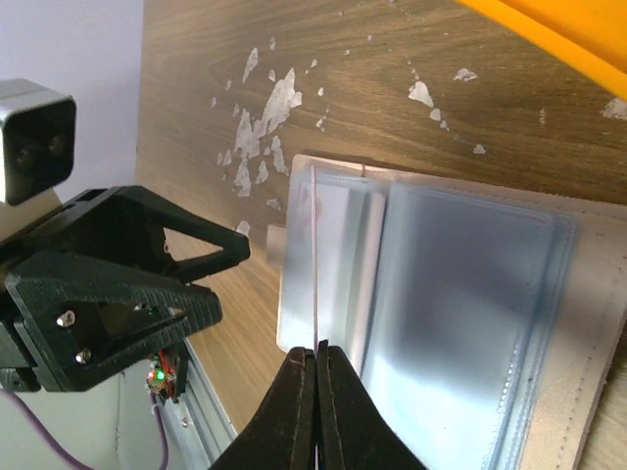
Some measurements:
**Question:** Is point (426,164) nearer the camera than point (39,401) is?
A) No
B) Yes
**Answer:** B)

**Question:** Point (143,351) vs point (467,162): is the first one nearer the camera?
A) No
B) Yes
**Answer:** A)

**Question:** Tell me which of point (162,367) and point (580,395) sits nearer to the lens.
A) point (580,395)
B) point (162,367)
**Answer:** A)

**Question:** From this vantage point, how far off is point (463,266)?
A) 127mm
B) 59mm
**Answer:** A)

